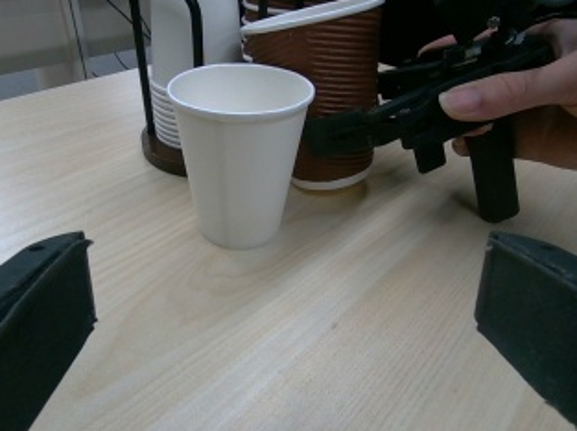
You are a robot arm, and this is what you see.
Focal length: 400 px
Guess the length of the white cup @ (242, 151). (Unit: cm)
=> 10.6
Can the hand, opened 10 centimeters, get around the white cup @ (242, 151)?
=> yes
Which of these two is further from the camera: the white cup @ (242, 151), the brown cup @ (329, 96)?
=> brown cup
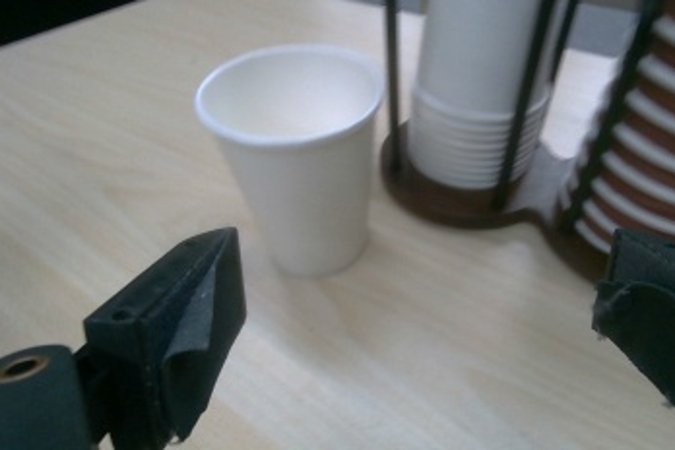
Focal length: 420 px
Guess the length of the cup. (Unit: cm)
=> 10.3
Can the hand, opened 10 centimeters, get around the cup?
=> yes
